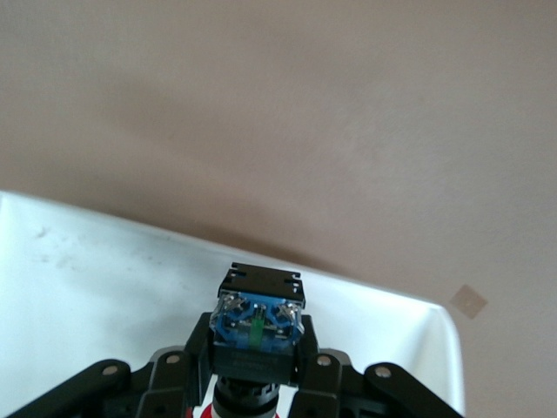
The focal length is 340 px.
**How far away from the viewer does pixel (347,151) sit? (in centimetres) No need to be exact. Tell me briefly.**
The z-distance from the camera to pixel (347,151) is 32 centimetres.

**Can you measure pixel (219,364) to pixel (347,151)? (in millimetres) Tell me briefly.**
Straight-line distance, pixel (219,364) to pixel (347,151): 237 millimetres.

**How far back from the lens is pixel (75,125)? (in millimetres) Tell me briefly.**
In this image, the depth of pixel (75,125) is roughly 327 millimetres.

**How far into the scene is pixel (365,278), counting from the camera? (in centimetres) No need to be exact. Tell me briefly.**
The camera sees pixel (365,278) at a depth of 33 centimetres.

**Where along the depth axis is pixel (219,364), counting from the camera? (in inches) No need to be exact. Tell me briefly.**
In this image, the depth of pixel (219,364) is roughly 5 inches.

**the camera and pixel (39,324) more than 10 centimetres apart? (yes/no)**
Yes

